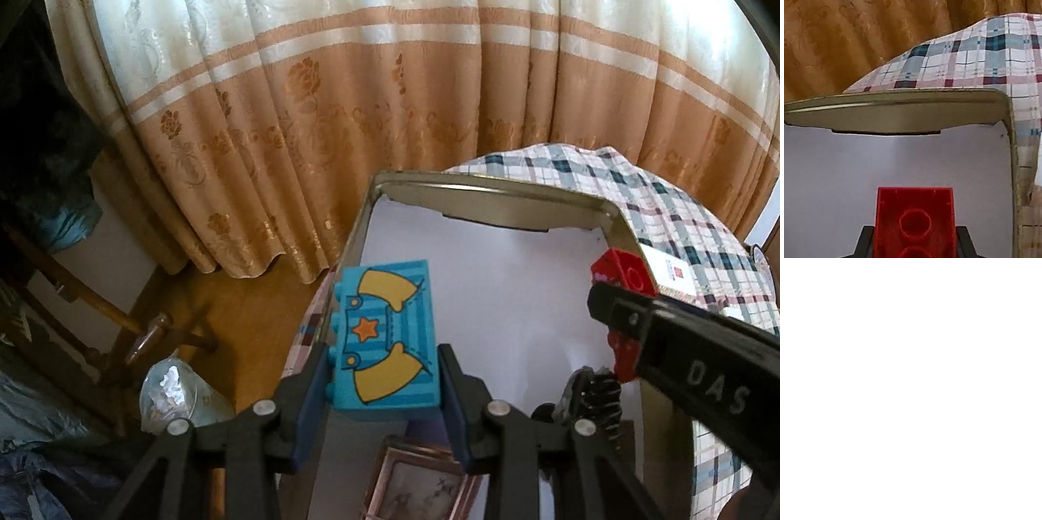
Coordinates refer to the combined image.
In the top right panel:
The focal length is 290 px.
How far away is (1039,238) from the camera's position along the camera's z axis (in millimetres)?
155

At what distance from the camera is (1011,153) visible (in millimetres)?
154

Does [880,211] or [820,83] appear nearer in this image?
[880,211]

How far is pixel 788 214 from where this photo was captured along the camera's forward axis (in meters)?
0.193

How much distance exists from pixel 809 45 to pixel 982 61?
470mm

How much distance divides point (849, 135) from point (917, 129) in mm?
56

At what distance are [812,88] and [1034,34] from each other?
1.777 feet

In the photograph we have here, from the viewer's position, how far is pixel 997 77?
0.790ft

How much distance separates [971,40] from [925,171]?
15.6cm

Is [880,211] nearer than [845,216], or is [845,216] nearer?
[880,211]

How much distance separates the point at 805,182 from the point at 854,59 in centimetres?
52.8

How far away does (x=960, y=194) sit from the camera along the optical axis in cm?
17.9

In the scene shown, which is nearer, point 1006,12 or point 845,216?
point 845,216

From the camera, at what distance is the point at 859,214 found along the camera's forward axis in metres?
0.187

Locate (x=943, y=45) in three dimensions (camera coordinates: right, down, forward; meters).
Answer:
(0.032, -0.087, 0.289)

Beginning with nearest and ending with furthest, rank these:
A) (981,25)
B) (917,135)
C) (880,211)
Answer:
(880,211) → (917,135) → (981,25)

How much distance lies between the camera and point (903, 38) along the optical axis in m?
0.574

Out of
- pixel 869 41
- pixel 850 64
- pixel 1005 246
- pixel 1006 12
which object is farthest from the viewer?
pixel 850 64

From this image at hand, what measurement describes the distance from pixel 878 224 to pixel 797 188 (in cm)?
12.6

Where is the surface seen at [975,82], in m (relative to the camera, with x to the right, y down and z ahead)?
(0.055, -0.041, 0.244)

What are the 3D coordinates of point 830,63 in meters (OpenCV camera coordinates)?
(-0.197, -0.161, 0.660)

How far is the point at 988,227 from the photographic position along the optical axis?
0.159 meters

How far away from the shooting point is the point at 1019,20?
0.930 feet
